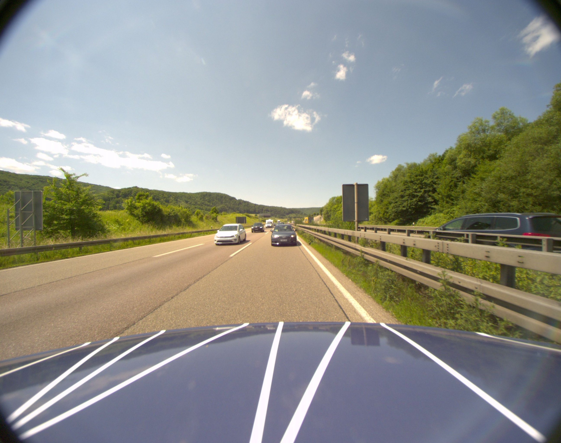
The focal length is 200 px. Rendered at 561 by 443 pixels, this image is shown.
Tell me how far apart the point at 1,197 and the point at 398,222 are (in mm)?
58612

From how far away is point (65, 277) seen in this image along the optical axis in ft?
22.3

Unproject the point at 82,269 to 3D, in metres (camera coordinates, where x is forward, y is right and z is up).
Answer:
(7.99, -8.07, -1.86)

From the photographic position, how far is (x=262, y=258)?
9200 mm

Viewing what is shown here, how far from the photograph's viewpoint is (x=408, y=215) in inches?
1550

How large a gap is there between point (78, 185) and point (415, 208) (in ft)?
152

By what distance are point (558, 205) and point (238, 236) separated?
26.9 meters

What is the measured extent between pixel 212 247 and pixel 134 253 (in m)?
4.52

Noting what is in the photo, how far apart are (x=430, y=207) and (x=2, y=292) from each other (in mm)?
44698

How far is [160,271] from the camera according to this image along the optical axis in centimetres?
721

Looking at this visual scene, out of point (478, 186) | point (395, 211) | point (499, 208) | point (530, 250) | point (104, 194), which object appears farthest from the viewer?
point (395, 211)

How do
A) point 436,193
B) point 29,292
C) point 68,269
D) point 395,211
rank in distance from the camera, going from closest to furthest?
point 29,292 → point 68,269 → point 436,193 → point 395,211

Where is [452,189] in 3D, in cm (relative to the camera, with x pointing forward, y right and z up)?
(3193, 2764, 549)

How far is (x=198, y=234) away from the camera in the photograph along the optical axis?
89.9 ft

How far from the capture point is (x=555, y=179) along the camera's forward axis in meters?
16.3

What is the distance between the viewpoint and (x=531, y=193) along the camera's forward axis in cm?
1739

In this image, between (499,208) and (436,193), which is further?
(436,193)

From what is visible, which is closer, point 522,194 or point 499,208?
point 522,194

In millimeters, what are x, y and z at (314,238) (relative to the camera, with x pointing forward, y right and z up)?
(15855, 2671, -1160)

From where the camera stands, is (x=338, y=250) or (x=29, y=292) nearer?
(x=29, y=292)

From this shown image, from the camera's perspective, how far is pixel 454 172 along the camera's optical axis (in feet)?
105

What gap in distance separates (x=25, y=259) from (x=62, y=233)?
1090cm

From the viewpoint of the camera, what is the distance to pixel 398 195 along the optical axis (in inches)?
1486
